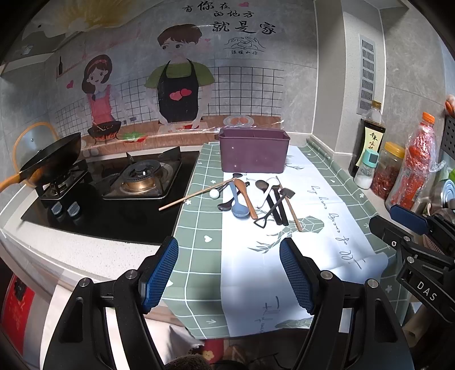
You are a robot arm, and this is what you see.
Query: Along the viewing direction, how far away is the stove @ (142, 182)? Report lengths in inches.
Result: 16.4 in
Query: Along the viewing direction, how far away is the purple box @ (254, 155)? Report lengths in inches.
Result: 18.2 in
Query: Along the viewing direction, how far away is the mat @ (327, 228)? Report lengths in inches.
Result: 12.2 in
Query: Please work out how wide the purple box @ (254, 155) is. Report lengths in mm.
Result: 182 mm
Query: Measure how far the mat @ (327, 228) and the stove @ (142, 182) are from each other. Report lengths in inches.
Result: 17.7 in
